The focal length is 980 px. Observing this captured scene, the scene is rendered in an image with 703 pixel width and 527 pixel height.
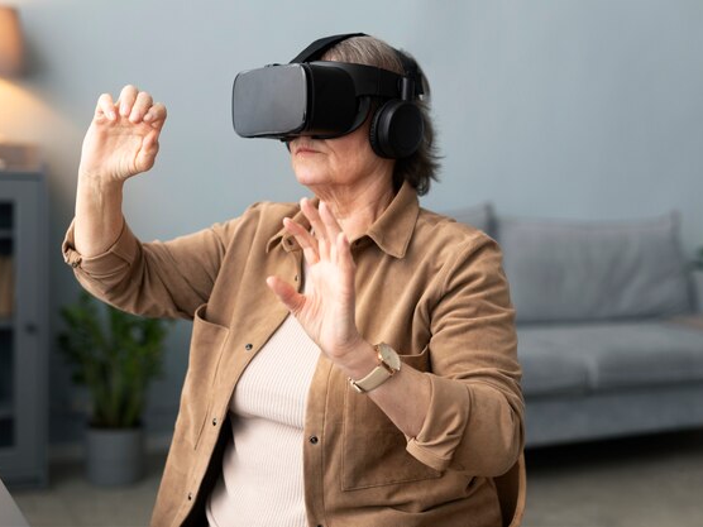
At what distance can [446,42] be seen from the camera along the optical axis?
3967 mm

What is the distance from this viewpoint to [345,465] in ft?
4.26

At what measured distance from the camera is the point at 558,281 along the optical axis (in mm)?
4028

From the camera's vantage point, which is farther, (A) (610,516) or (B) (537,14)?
(B) (537,14)

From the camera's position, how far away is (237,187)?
3.70m

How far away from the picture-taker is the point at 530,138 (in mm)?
4215

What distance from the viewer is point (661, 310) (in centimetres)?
425

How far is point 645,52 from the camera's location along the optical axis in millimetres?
4417

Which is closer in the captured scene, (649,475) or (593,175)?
(649,475)

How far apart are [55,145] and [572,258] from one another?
6.86 ft

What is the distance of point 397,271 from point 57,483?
227 cm

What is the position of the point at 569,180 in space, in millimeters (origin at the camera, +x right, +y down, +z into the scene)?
(961, -368, 4329)

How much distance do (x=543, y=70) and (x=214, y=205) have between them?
156 cm

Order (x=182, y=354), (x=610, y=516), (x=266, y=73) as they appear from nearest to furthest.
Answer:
(x=266, y=73), (x=610, y=516), (x=182, y=354)

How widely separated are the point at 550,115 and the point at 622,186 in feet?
1.68

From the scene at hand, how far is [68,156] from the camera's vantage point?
3.44m

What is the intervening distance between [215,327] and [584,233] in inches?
116

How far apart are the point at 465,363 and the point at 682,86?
12.1 ft

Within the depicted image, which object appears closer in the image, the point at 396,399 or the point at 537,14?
the point at 396,399

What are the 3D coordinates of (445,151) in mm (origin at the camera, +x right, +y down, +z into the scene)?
(386, -461, 4025)

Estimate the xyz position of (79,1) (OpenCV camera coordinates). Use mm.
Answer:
(-947, -910, 3407)

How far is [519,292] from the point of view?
3.96 meters

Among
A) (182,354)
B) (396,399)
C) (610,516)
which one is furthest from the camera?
(182,354)
